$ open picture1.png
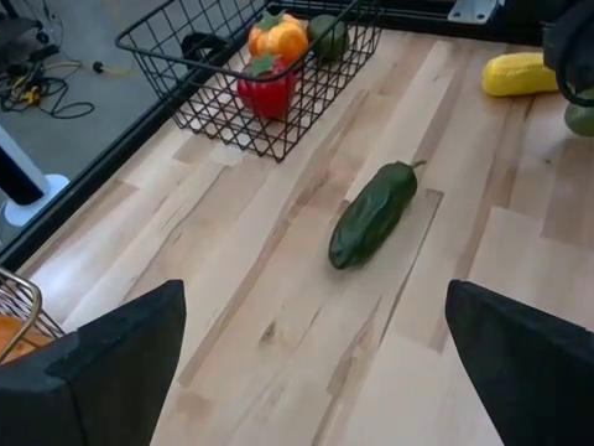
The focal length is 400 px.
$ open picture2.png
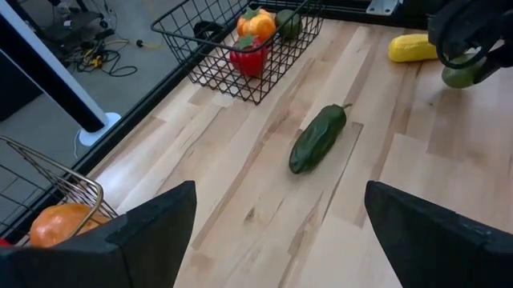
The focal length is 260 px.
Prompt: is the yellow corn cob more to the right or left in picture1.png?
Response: right

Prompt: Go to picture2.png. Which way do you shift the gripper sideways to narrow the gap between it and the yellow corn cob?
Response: right

